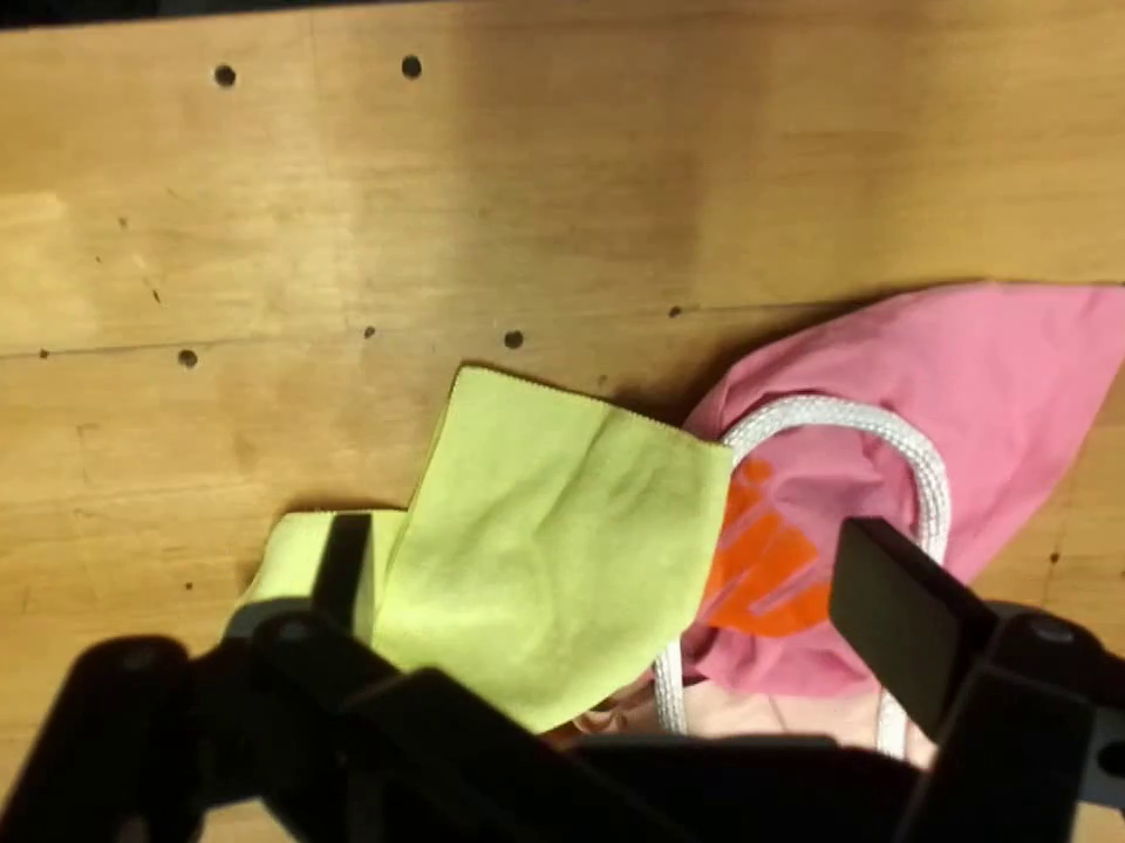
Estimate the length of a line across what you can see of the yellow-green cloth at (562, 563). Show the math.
Physical size ≈ 15.1 cm
Opposite edges: (410, 508), (695, 612)
Apparent size = sqrt((695 - 410)^2 + (612 - 508)^2) = 303 px
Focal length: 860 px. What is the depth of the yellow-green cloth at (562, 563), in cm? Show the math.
Distance from the camera = focal length * physical size / apparent size = 860 * 15.1 / 303 = 42.9 cm
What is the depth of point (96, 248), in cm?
39.9
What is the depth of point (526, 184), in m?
0.387
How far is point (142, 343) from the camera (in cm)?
41.8
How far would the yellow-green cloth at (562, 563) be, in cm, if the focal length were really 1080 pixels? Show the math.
Distance from the camera = focal length * physical size / apparent size = 1080 * 15.1 / 303 = 53.8 cm
